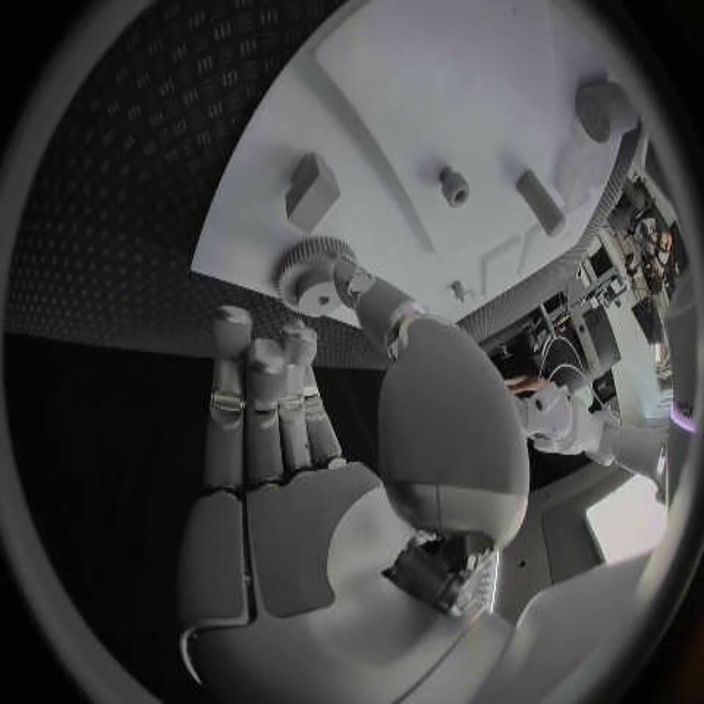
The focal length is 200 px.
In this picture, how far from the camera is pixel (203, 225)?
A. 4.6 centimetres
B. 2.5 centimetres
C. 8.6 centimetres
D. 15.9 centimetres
C.
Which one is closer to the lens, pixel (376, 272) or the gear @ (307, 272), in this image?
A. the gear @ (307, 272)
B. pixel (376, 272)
A.
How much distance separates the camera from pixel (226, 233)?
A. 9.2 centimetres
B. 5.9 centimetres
A.
